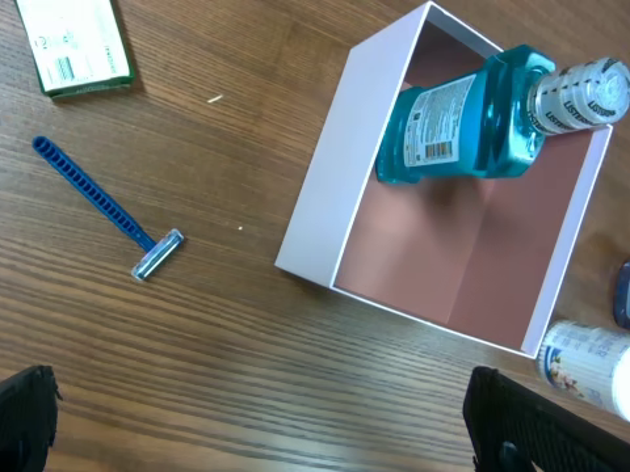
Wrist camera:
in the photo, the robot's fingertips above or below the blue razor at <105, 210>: Below.
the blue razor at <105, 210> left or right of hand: Left.
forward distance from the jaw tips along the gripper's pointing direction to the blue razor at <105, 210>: 199 millimetres.
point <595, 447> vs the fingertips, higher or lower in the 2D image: Lower.
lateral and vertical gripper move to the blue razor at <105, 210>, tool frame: 108 millimetres to the left, 40 millimetres down.
